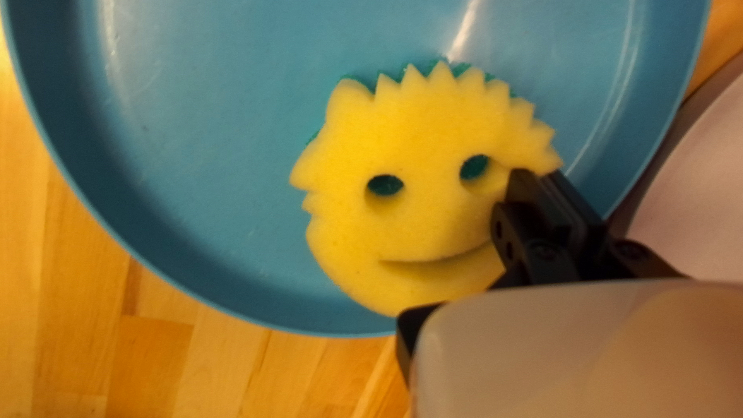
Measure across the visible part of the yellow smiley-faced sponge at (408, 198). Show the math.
Physical span ~ 9.8 cm
Edges: (355, 300), (478, 69)
Span in pixels = sqrt((478 - 355)**2 + (300 - 69)**2) = 262 px
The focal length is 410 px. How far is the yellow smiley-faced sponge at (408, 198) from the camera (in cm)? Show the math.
Distance = focal length * physical span / span in pixels = 410 * 9.8 / 262 = 15.3 cm
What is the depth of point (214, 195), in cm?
18.2
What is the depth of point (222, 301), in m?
0.18
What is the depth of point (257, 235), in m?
0.19
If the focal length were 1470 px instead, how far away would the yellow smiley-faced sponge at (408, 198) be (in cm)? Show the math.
Distance = focal length * physical span / span in pixels = 1470 * 9.8 / 262 = 55.0 cm
